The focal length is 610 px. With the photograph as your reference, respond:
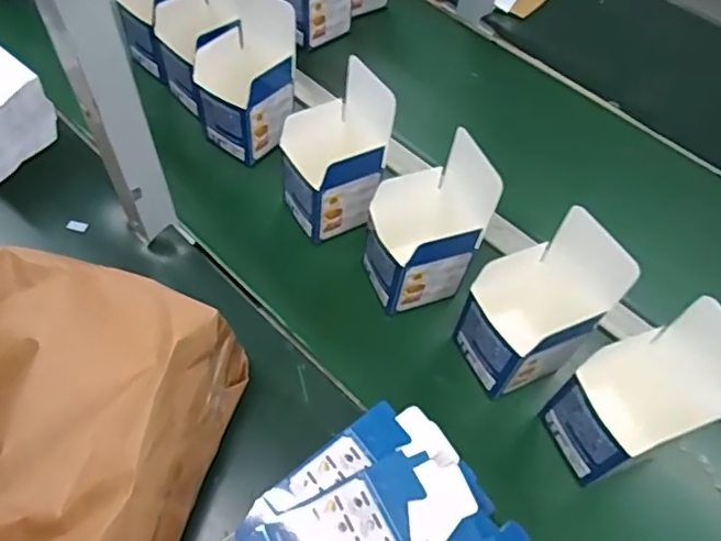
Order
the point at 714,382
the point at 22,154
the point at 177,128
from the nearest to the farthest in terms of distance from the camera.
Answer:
the point at 714,382 < the point at 22,154 < the point at 177,128

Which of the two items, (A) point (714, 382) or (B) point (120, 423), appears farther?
(A) point (714, 382)

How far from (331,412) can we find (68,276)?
0.268 m

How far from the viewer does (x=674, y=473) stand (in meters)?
0.595

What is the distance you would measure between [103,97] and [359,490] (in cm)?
39.1

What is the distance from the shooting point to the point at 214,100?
2.312 ft

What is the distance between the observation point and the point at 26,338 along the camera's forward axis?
0.470m

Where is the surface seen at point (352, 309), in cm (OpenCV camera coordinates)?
(-0.9, 4.2, 65.3)

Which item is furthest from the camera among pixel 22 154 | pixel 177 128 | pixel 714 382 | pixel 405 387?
pixel 177 128

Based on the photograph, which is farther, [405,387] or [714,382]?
[405,387]

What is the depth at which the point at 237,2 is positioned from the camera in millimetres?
730

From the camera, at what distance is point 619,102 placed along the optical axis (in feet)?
2.735

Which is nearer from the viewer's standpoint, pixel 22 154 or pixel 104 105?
pixel 104 105

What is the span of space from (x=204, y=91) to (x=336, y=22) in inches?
9.76

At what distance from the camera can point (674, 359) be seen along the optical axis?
53.5 centimetres

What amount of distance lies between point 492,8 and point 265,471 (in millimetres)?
699

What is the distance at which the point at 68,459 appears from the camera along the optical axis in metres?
0.441

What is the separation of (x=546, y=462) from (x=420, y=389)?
0.141 m

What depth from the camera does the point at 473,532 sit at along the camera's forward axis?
48.8cm

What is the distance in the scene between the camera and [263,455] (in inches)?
22.68

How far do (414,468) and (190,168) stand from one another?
0.456 meters

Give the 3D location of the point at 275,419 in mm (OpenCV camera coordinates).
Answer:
(-82, 144, 588)

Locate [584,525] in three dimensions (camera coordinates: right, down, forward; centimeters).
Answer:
(21.4, 24.5, 60.1)
